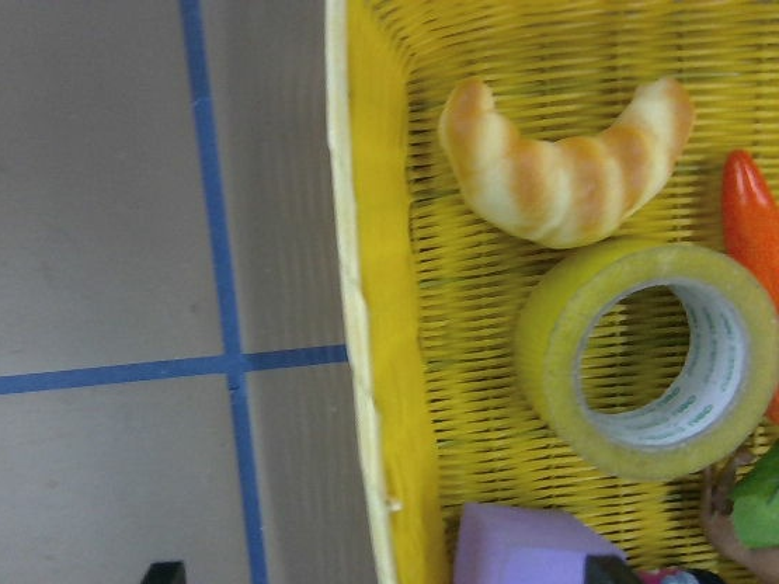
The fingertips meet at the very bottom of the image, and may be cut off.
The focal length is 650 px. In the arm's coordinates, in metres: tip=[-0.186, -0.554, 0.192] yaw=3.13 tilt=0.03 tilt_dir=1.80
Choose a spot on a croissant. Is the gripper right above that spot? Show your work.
Croissant: at (563, 157)
Going straight down, the gripper lands at: (361, 440)
Gap right in the picture ~ 0.095 m
Gap up in the picture ~ 0.118 m
Picture right, in the arm's axes = (cos(yaw), sin(yaw)) = (cos(3.13), sin(3.13)) = (-1.000, 0.012)
Picture up, in the arm's axes = (-sin(yaw), cos(yaw)) = (-0.012, -1.000)
Move = gap right * picture right + gap up * picture up = 0.095 * (-1.000, 0.012) + 0.118 * (-0.012, -1.000) = (-0.096, -0.117) m
Target = tip + move = (-0.186, -0.554) + (-0.096, -0.117) = (-0.282, -0.671) m
Distance to move = sqrt((-0.096)**2 + (-0.117)**2) = 0.151 m
Lined up (within 0.02 m)? 0.151 >= 0.02, so no
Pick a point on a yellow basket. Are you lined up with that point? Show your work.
Yellow basket: at (364, 351)
Going straight down, the gripper lands at: (361, 440)
Gap right in the picture ~ 0.002 m
Gap up in the picture ~ 0.037 m
Picture right, in the arm's axes = (cos(yaw), sin(yaw)) = (cos(3.13), sin(3.13)) = (-1.000, 0.012)
Picture up, in the arm's axes = (-sin(yaw), cos(yaw)) = (-0.012, -1.000)
Move = gap right * picture right + gap up * picture up = 0.002 * (-1.000, 0.012) + 0.037 * (-0.012, -1.000) = (-0.002, -0.037) m
Target = tip + move = (-0.186, -0.554) + (-0.002, -0.037) = (-0.188, -0.591) m
Distance to move = sqrt((-0.002)**2 + (-0.037)**2) = 0.037 m
Lined up (within 0.02 m)? 0.037 >= 0.02, so no
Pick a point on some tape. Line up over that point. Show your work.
Tape: at (647, 362)
Going straight down, the gripper lands at: (361, 440)
Gap right in the picture ~ 0.158 m
Gap up in the picture ~ 0.016 m
Picture right, in the arm's axes = (cos(yaw), sin(yaw)) = (cos(3.13), sin(3.13)) = (-1.000, 0.012)
Picture up, in the arm's axes = (-sin(yaw), cos(yaw)) = (-0.012, -1.000)
Move = gap right * picture right + gap up * picture up = 0.158 * (-1.000, 0.012) + 0.016 * (-0.012, -1.000) = (-0.158, -0.014) m
Target = tip + move = (-0.186, -0.554) + (-0.158, -0.014) = (-0.344, -0.568) m
Distance to move = sqrt((-0.158)**2 + (-0.014)**2) = 0.159 m
Already lined up (within 0.02 m)? 0.159 >= 0.02, so no
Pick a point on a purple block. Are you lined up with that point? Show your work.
Purple block: at (525, 583)
Going straight down, the gripper lands at: (361, 440)
Gap right in the picture ~ 0.075 m
Gap up in the picture ~ -0.074 m
Picture right, in the arm's axes = (cos(yaw), sin(yaw)) = (cos(3.13), sin(3.13)) = (-1.000, 0.012)
Picture up, in the arm's axes = (-sin(yaw), cos(yaw)) = (-0.012, -1.000)
Move = gap right * picture right + gap up * picture up = 0.075 * (-1.000, 0.012) + (-0.074) * (-0.012, -1.000) = (-0.074, 0.075) m
Target = tip + move = (-0.186, -0.554) + (-0.074, 0.075) = (-0.260, -0.479) m
Distance to move = sqrt((-0.074)**2 + 0.075**2) = 0.105 m
Lined up (within 0.02 m)? 0.105 >= 0.02, so no
